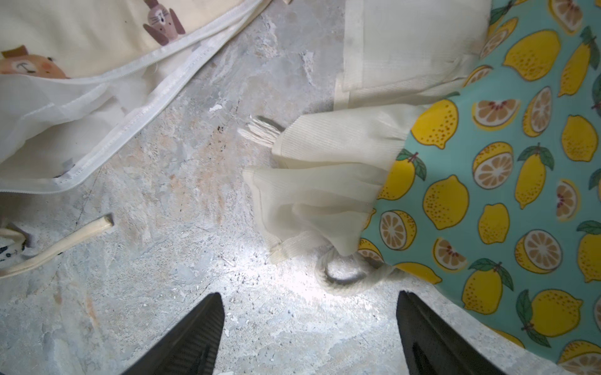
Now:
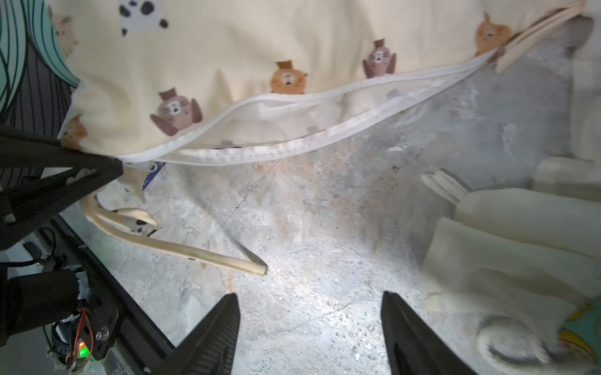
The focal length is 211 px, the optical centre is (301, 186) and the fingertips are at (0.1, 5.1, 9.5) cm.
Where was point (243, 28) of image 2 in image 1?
out of view
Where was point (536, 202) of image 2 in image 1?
[320, 123]
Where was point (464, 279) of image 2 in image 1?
[286, 222]
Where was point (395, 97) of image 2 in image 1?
[196, 51]
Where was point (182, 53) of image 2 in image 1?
out of view
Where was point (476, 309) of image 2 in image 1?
[311, 246]
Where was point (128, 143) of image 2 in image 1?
out of view
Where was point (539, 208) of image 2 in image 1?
[320, 129]
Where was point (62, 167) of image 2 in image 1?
out of view
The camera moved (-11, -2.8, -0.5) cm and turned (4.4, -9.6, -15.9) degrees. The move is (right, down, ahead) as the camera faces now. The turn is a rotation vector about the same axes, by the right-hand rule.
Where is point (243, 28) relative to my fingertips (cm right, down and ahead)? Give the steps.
Same point in image 1: out of view, so can't triangulate
Estimated depth ≈ 14.9 cm
Right of the camera ≈ -4.1 cm
Down from the camera ≈ -10.5 cm
Offset = (right, down, depth) - fingertips = (-4.1, -10.5, 14.9) - (0.1, 5.1, 9.5) = (-4.2, -15.6, 5.4) cm
Would the fingertips close on that exact spot? no
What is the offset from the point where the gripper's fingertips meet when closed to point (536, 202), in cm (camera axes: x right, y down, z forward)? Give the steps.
Same point in image 1: (320, 123)
Lens distortion: small
Corrected for the turn = (320, 123) rotated by (-4.4, 9.6, 15.9) degrees = (370, 151)
Disparity in x = 370 - 536 = -166 px
Pixels from centre = 370 - 301 = 69 px
Depth = (focal length × move right - pixels from centre × move ahead) / disparity = (211 × (-11) - 69 × (-0.5)) / (-166) = (-2321 - (-34.5)) / (-166) = -2286.5 / (-166) = 13.8 cm
Right of the camera = (x - centre x) × depth / focal length = (536 - 301) × 13.8 / 211 = 15.4 cm
Down from the camera = (y - centre y) × depth / focal length = (202 - 186) × 13.8 / 211 = 1.0 cm
Offset = (right, down, depth) - fingertips = (15.4, 1.0, 13.8) - (0.1, 5.1, 9.5) = (15.3, -4.1, 4.3) cm
Would the fingertips close on that exact spot? no
